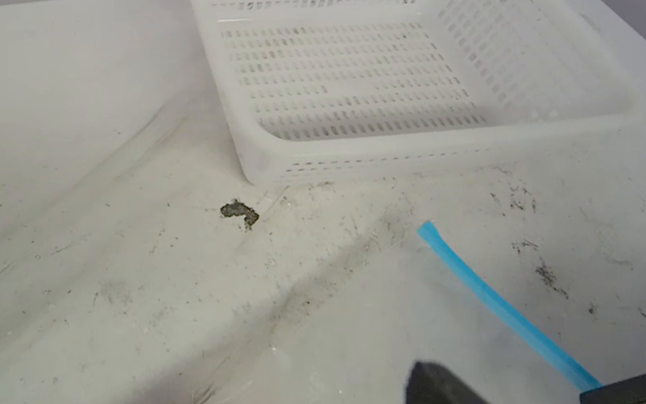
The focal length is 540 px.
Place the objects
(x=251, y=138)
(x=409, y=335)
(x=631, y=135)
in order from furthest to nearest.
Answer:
(x=631, y=135) → (x=409, y=335) → (x=251, y=138)

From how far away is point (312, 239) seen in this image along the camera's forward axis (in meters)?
0.479

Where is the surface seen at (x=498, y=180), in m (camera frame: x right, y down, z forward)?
(0.149, -0.025, 0.588)

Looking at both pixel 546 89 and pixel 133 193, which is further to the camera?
pixel 546 89

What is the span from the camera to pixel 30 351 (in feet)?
1.151

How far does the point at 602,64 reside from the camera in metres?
0.550

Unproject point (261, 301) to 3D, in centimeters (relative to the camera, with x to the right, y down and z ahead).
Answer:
(-5.0, 6.8, 43.6)

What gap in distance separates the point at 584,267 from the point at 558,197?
6.4 centimetres

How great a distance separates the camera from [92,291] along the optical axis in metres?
0.386

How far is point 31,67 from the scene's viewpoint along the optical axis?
1.494 feet

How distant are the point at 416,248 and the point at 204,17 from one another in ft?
0.821

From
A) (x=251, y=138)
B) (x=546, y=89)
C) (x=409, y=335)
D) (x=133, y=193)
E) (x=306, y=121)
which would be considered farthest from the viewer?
(x=546, y=89)

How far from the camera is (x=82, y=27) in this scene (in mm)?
501

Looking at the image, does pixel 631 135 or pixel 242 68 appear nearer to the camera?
pixel 242 68

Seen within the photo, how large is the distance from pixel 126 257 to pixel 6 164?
0.127 metres

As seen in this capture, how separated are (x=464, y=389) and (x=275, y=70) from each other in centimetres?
48.4

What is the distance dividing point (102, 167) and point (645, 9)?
2.444ft

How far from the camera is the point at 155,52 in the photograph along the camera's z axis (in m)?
0.519

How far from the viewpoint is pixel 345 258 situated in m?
0.483

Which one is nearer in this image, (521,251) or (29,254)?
(29,254)

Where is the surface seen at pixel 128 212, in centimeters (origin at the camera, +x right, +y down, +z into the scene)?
(-15.4, 1.1, 42.6)

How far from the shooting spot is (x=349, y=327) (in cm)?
45.5

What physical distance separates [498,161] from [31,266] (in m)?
0.419
